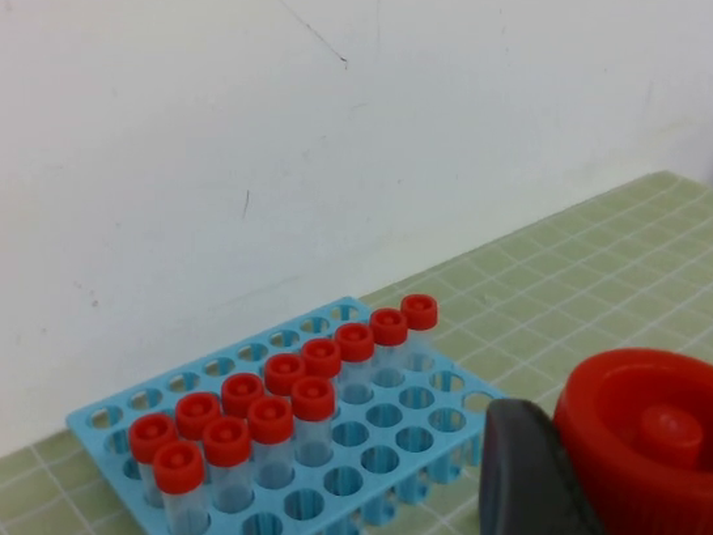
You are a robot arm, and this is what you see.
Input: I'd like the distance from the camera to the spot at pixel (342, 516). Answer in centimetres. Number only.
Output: 54.5
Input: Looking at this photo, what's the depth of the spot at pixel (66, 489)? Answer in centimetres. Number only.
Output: 64.6
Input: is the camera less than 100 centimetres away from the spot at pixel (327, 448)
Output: yep
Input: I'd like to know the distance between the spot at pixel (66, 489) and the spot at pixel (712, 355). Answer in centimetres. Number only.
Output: 57.5
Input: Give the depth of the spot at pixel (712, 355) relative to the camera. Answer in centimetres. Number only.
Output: 73.9
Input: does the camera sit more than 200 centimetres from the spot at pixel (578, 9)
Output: nope
